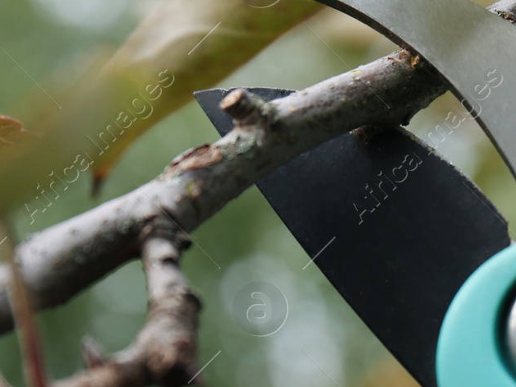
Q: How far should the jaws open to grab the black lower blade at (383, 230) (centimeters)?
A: Maybe 1.6 cm.
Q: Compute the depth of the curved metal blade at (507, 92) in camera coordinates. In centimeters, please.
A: Depth: 10.6 cm.
